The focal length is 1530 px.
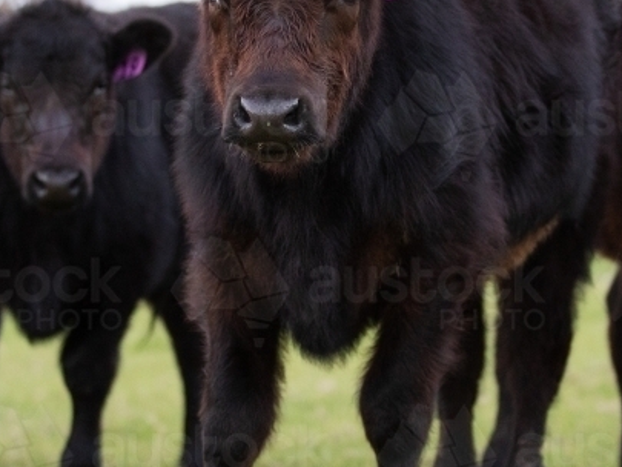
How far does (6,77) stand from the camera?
7.91 m

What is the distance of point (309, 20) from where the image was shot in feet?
16.8

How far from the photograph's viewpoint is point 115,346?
26.5ft

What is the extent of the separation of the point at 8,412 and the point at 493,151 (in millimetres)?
8087

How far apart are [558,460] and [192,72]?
4675 millimetres

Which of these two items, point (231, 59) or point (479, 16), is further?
point (479, 16)

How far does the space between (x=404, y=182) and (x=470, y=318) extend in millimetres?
1600

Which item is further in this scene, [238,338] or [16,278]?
[16,278]

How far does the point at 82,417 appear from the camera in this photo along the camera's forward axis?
315 inches

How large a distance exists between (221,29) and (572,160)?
198cm

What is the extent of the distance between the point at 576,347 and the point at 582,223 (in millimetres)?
9858

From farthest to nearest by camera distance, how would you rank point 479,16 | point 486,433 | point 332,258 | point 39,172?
point 486,433 → point 39,172 → point 479,16 → point 332,258

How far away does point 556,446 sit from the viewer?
10183mm

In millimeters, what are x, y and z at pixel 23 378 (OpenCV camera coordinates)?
(-2960, 1495, 15846)

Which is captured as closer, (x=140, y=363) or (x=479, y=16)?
(x=479, y=16)

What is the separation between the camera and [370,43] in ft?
17.9

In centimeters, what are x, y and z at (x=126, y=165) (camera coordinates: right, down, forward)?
(-99, -37, 825)

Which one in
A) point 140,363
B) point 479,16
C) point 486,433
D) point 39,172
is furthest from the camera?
point 140,363

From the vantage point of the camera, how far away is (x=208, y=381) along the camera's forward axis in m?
5.43

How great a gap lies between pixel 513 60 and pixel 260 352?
1723 mm

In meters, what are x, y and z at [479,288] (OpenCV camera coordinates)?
(0.65, 0.21, 5.87)

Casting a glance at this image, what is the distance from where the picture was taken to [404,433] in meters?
5.34

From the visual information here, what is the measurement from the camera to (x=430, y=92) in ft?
18.1
